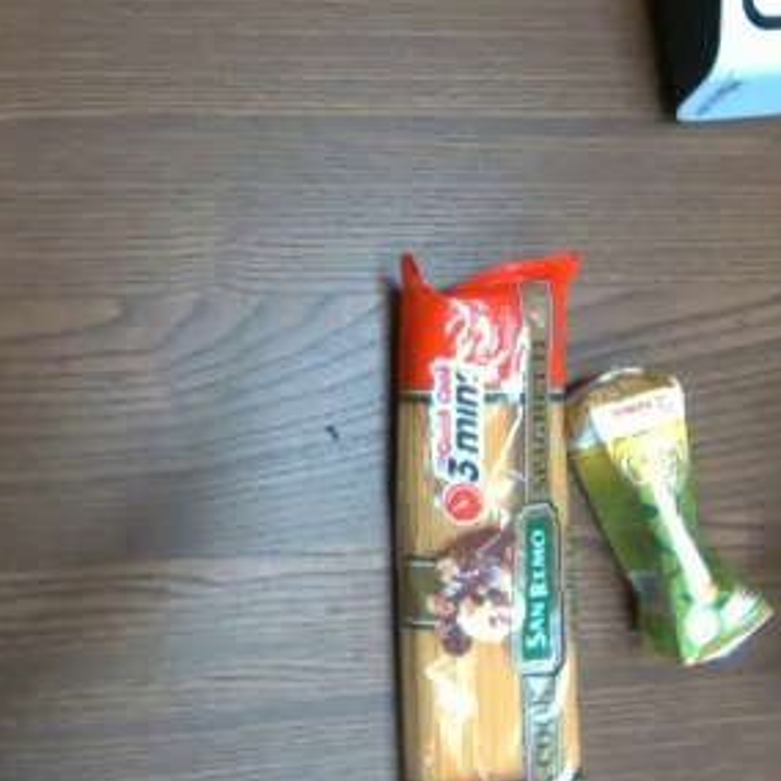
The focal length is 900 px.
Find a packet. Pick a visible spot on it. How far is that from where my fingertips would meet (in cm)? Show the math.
Where the fingertips would meet: at (320, 700), depth ≈ 9.5 cm
Packet: at (699, 606), depth ≈ 39.8 cm
Forward = object depth − fingertip depth = 39.8 − 9.5 = 30.3 cm
Right of the fingertips ≈ 16.6 cm
Down from the fingertips ≈ 6.5 cm
Distance = √(forward² + right² + down²) = √(30.3² + 16.6² + 6.5²) = 35.2 cm
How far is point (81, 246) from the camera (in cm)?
42.1
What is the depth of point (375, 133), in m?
0.45
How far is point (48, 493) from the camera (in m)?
0.41
